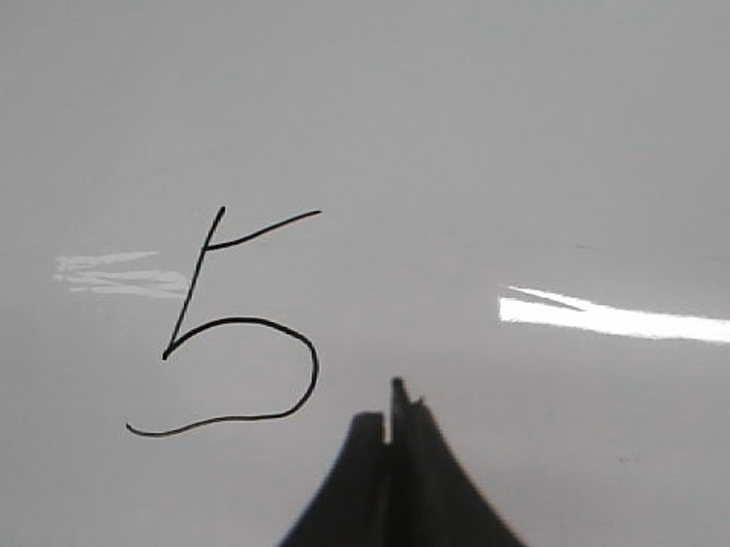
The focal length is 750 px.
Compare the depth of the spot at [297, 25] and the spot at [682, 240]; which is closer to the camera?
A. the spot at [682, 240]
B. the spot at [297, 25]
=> A.
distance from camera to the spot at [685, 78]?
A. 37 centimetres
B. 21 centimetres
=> A.
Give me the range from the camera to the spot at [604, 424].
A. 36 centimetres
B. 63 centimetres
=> A.
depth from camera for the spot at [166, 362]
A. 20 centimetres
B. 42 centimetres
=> B.
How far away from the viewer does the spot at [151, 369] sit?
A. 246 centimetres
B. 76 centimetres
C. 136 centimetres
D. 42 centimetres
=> D.
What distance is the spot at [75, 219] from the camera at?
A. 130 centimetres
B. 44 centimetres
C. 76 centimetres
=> B.
